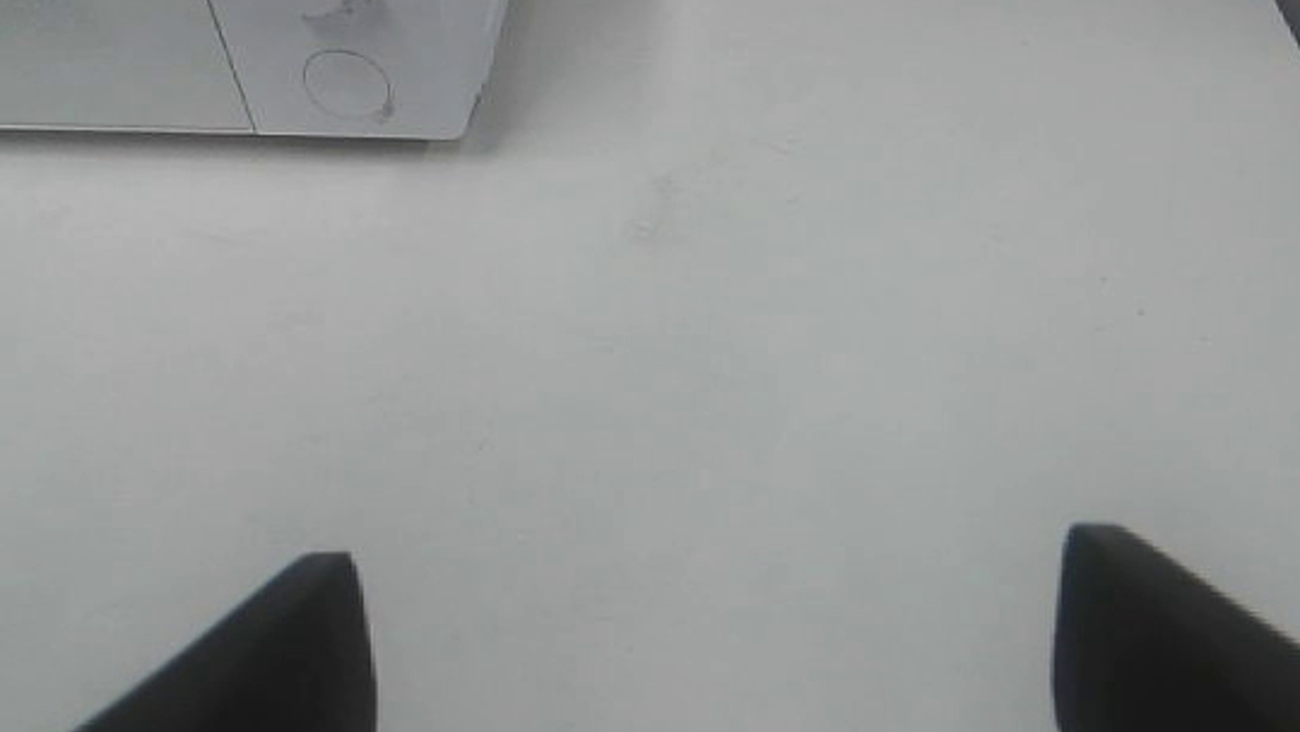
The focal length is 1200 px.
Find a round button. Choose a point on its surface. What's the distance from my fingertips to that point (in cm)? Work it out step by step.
Where the fingertips would meet: at (693, 620), depth ~ 12.0 cm
Round button: at (345, 83), depth ~ 50.6 cm
Ahead = object depth - fingertip depth = 50.6 - 12.0 = 38.6 cm
Right of the fingertips ~ -14.5 cm
Down from the fingertips ~ -12.6 cm
Total distance = sqrt(ahead**2 + right**2 + down**2) = sqrt(38.6**2 + (-14.5)**2 + (-12.6)**2) = 43.1 cm
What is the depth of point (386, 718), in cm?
36.4
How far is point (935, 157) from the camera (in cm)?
55.2
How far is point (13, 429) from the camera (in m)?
0.430
